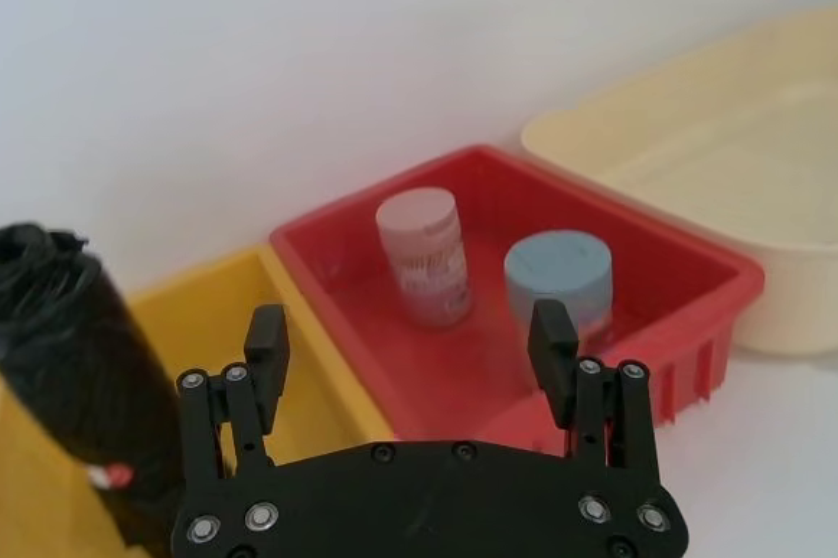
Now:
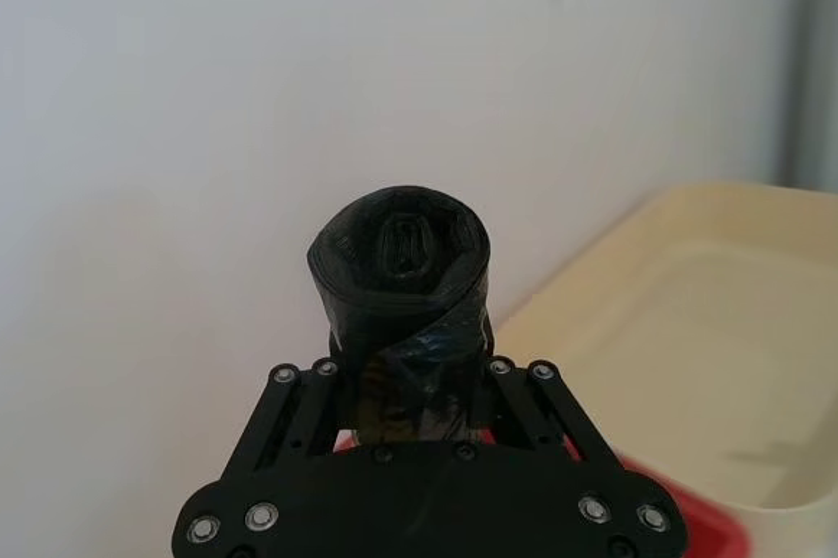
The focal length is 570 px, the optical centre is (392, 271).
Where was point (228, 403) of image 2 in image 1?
[227, 94]
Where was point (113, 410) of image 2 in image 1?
[108, 54]
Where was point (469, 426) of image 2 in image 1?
moved
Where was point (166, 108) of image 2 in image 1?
out of view
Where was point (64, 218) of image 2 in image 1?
out of view
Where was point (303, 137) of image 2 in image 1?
out of view
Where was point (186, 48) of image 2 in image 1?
out of view
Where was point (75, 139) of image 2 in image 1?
out of view
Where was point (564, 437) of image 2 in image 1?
on the gripper
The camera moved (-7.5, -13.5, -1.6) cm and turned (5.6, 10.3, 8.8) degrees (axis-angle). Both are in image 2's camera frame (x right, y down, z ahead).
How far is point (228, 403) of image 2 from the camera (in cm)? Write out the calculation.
In image 1: (227, 94)
Lens distortion: small
Corrected for the turn = (227, 94) rotated by (-5.6, -10.3, -8.8) degrees = (91, 179)
Disparity in y = 179 - 403 = -224 px
Pixels from centre = 179 - 271 = -92 px
Depth = (focal length × move down - pixels from centre × move ahead) / disparity = (570 × (-13.5) - (-92) × (-1.6)) / (-224) = (-7695 - 147.2) / (-224) = -7842.2 / (-224) = 35.0 cm
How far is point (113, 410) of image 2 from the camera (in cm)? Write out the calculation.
In image 1: (108, 54)
Lens distortion: small
Corrected for the turn = (108, 54) rotated by (-5.6, -10.3, -8.8) degrees = (-52, 151)
Disparity in y = 151 - 410 = -259 px
Pixels from centre = 151 - 271 = -120 px
Depth = (focal length × move down - pixels from centre × move ahead) / disparity = (570 × (-13.5) - (-120) × (-1.6)) / (-259) = (-7695 - 192) / (-259) = -7887 / (-259) = 30.5 cm
